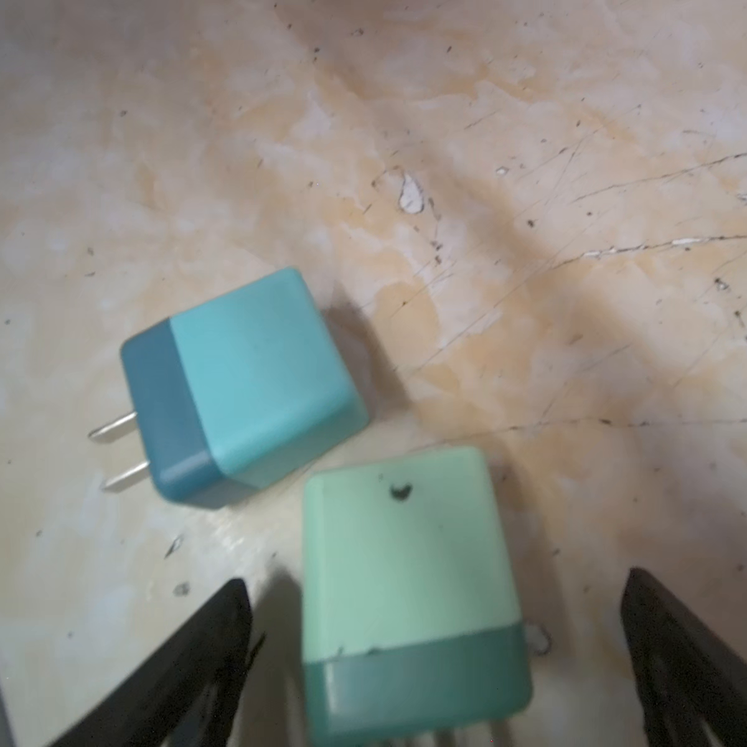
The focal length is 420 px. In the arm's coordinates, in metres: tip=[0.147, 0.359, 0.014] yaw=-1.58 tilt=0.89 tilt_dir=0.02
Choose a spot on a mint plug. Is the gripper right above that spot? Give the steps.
Mint plug: at (408, 568)
Where the gripper would land: (430, 605)
Error right in the image ≈ -0.003 m
Error up in the image ≈ 0.008 m
Image right, in the arm's axes = (cos(yaw), sin(yaw)) = (cos(-1.58), sin(-1.58)) = (-0.009, -1.000)
Image up, in the arm's axes = (-sin(yaw), cos(yaw)) = (1.000, -0.009)
Move = error right × image right + error up × image up = -0.003 × (-0.009, -1.000) + 0.008 × (1.000, -0.009) = (0.008, 0.003) m
New position = tip + move = (0.147, 0.359) + (0.008, 0.003) = (0.155, 0.362) m
Distance to move = √(0.008² + 0.003²) = 0.009 m
Lined up (within 0.02 m)? 0.009 < 0.02, so yes
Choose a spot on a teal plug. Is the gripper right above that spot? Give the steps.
Teal plug: at (246, 388)
Where the gripper would land: (430, 605)
Error right in the image ≈ -0.039 m
Error up in the image ≈ 0.041 m
Image right, in the arm's axes = (cos(yaw), sin(yaw)) = (cos(-1.58), sin(-1.58)) = (-0.009, -1.000)
Image up, in the arm's axes = (-sin(yaw), cos(yaw)) = (1.000, -0.009)
Move = error right × image right + error up × image up = -0.039 × (-0.009, -1.000) + 0.041 × (1.000, -0.009) = (0.041, 0.039) m
New position = tip + move = (0.147, 0.359) + (0.041, 0.039) = (0.188, 0.398) m
Distance to move = √(0.041² + 0.039²) = 0.057 m
Lined up (within 0.02 m)? 0.057 ≥ 0.02, so no
